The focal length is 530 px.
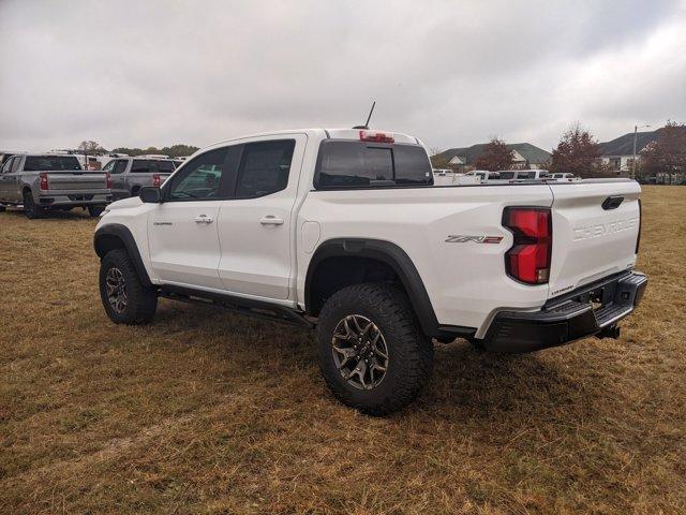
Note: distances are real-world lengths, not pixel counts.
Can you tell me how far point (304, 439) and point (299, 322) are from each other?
0.94 metres

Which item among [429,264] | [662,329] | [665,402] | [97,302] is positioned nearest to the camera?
[429,264]

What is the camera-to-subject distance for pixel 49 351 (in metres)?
4.68

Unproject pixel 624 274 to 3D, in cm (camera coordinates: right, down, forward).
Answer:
(194, 11, 369)

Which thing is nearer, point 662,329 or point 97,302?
point 662,329

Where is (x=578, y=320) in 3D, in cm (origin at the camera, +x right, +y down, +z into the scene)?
(126, 34, 286)

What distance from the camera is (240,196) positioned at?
13.9ft

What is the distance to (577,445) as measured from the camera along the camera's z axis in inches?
122

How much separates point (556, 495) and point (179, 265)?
3.46m

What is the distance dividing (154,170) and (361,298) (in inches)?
576

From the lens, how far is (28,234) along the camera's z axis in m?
12.0

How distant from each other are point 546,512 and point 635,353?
2.59m

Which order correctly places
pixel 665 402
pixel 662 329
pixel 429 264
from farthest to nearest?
pixel 662 329 → pixel 665 402 → pixel 429 264

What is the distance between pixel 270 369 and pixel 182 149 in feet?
188

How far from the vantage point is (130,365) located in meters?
4.36

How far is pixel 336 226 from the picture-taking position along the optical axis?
349 centimetres

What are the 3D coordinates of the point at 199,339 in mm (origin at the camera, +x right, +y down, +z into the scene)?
(-1352, 775, 5047)

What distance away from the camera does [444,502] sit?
8.45 ft

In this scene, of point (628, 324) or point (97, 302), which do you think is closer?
point (628, 324)

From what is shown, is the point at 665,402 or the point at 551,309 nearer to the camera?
the point at 551,309

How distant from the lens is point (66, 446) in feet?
10.2

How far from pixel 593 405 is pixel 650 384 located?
0.64 m

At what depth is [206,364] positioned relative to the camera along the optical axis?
4387 mm
